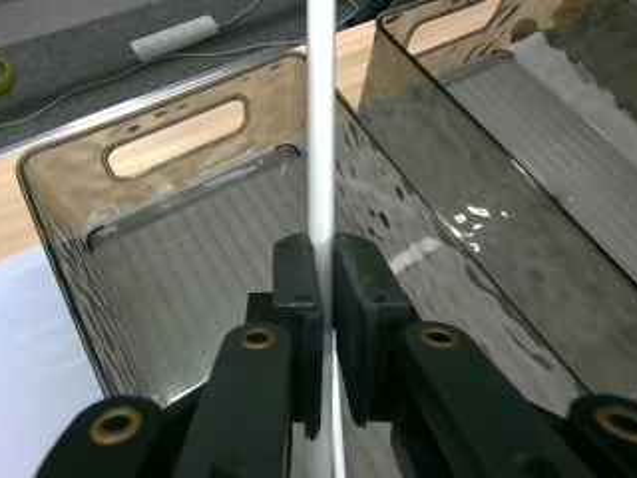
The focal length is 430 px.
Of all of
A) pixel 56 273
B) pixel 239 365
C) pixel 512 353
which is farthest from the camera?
pixel 512 353

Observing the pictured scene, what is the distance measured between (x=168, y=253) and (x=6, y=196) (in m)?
0.134

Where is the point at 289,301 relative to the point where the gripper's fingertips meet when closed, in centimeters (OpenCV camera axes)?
(-0.6, 0.3, -3.9)

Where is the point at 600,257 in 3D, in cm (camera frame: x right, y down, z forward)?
(12.1, 0.8, 19.4)

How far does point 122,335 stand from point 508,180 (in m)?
0.213

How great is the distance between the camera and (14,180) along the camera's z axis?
0.939 feet

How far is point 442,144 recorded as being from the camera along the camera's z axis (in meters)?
0.249

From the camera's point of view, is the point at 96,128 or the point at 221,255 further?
the point at 221,255

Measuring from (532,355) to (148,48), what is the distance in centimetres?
133.6

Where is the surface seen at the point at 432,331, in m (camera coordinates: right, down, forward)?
(0.018, 0.015, 0.071)

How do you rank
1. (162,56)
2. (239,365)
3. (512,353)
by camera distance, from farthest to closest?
(162,56) → (512,353) → (239,365)

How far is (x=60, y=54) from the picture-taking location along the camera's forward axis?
1.203 meters

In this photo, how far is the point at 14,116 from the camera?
1087 millimetres

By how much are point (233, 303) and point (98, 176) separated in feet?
0.333

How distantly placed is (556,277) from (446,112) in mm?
100

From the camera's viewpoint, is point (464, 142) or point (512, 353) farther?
point (464, 142)

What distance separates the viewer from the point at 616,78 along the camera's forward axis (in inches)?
11.99

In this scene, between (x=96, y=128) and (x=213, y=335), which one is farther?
(x=213, y=335)

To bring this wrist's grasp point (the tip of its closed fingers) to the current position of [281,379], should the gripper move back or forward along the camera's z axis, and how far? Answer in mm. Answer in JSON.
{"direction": "back", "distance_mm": 56}

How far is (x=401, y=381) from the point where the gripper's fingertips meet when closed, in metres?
0.045

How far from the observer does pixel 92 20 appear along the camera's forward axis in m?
1.279

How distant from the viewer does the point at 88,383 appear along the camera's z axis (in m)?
0.213

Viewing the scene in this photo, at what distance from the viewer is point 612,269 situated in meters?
0.192

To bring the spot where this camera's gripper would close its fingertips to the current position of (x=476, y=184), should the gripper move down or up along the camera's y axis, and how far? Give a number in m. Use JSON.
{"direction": "up", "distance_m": 0.037}

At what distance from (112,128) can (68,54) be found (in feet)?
4.199

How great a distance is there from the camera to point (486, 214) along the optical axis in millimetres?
243

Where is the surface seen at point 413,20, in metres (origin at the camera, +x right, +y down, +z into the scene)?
(0.058, -0.135, 0.271)
